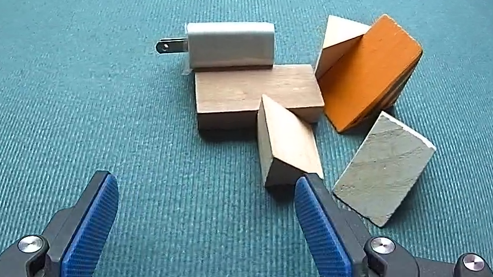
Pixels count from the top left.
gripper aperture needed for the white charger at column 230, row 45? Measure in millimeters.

22 mm

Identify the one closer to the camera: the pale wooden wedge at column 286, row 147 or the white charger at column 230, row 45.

The pale wooden wedge

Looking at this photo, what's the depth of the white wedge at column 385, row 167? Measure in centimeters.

12.5 cm

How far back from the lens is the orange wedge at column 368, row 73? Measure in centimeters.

15.2 cm

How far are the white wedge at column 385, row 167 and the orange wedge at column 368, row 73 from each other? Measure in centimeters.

4.9 cm

